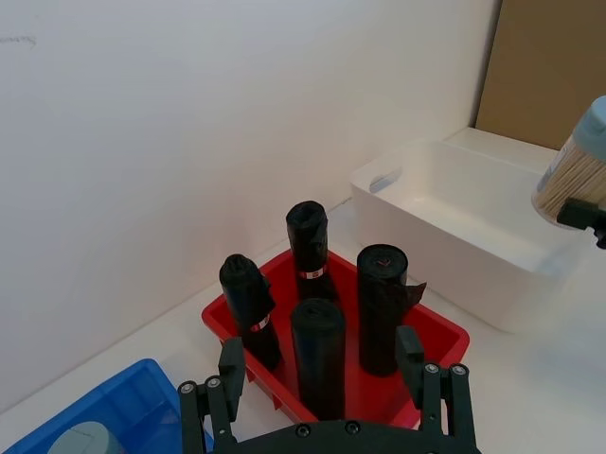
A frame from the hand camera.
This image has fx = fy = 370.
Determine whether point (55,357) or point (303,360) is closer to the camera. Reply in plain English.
Point (303,360) is closer.
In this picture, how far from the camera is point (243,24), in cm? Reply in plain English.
About 42.5 centimetres.
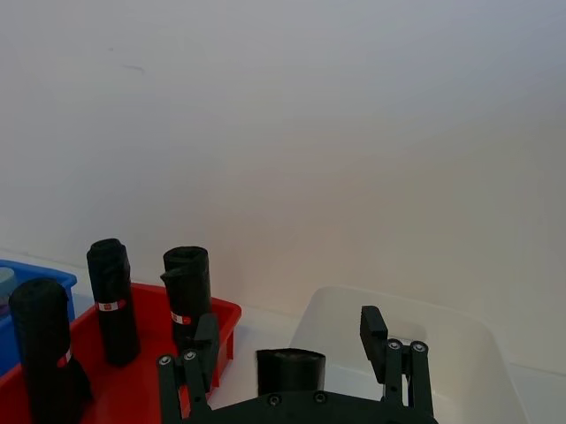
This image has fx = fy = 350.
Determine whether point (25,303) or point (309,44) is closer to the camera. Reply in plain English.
Point (25,303) is closer.
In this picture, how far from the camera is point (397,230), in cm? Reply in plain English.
About 45.3 centimetres.
